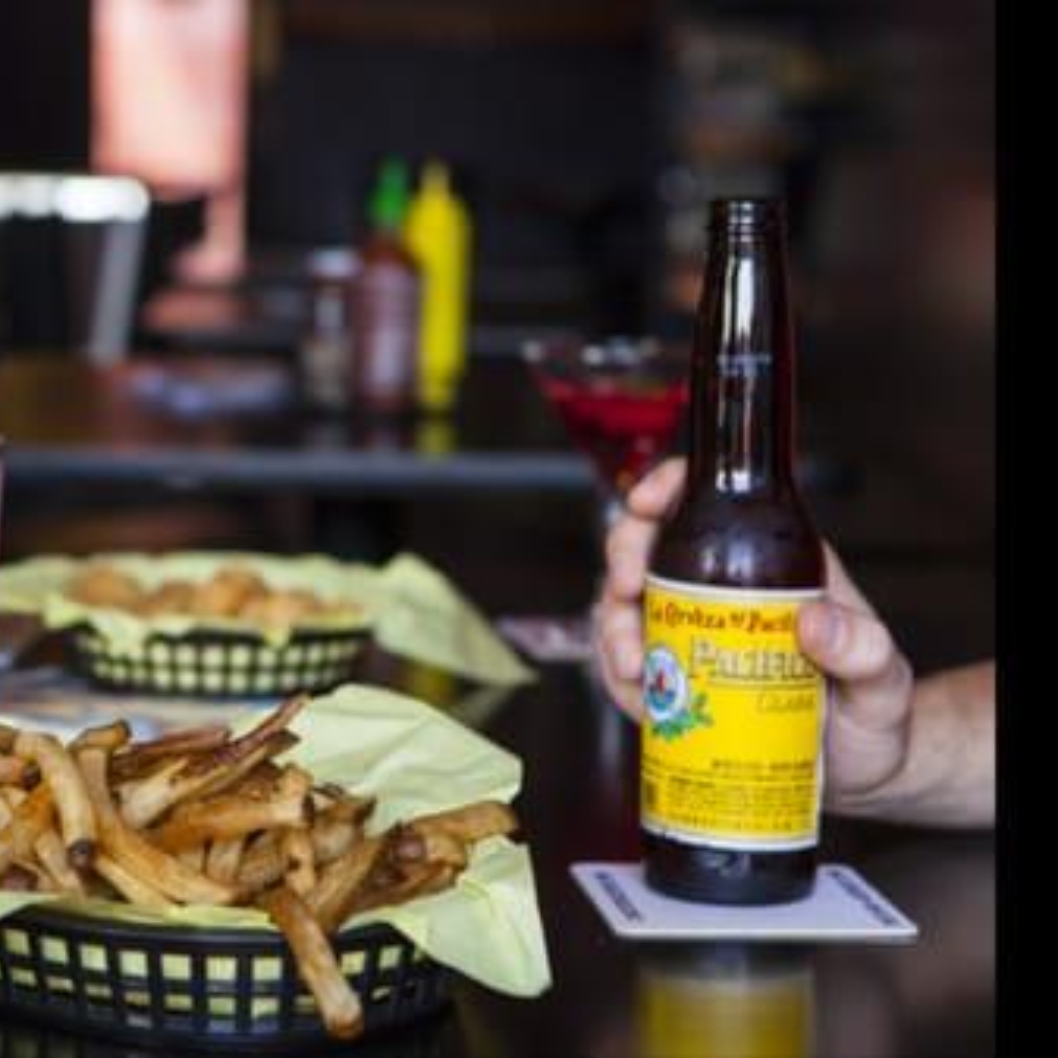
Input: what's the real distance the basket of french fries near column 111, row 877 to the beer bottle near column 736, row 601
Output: 24.2 centimetres
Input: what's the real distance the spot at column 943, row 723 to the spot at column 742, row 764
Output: 20.3 centimetres
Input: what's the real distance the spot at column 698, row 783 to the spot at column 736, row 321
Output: 15.5 centimetres
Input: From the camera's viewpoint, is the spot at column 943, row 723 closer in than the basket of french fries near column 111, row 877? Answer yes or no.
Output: no
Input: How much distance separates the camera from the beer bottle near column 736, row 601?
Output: The beer bottle near column 736, row 601 sits about 123.7 centimetres away.
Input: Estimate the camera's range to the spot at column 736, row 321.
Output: Maybe 127.0 centimetres.
